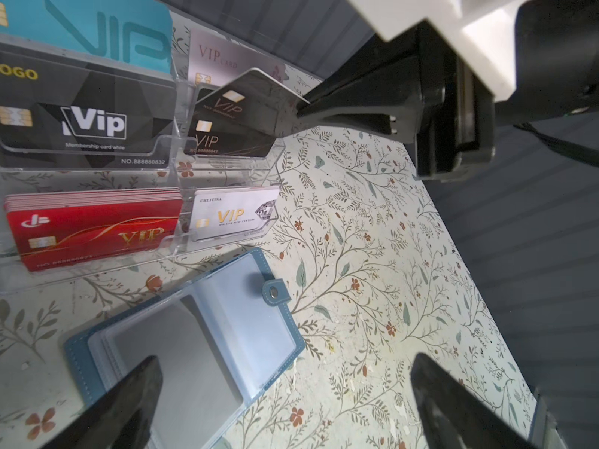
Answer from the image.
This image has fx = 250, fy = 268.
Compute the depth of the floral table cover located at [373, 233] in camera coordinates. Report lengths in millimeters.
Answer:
420 mm.
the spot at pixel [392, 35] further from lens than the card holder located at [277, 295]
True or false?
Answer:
False.
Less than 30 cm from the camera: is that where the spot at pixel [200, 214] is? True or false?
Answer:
True.
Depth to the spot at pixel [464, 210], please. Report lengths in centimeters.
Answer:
65.5 cm.
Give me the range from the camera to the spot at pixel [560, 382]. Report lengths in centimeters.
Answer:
54.8 cm.
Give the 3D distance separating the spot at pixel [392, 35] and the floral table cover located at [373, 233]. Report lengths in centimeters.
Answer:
35.8 cm.
